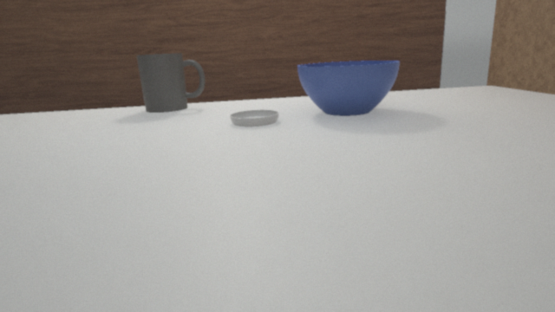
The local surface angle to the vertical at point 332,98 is 33 deg.
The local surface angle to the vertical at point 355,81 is 16 deg.
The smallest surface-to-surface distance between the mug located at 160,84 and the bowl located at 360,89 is 200 millimeters.
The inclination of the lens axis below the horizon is 16 deg.
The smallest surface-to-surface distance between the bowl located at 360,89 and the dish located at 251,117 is 55 millimeters.
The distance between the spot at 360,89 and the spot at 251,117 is 165 millimeters.
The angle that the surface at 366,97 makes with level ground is 56 deg.
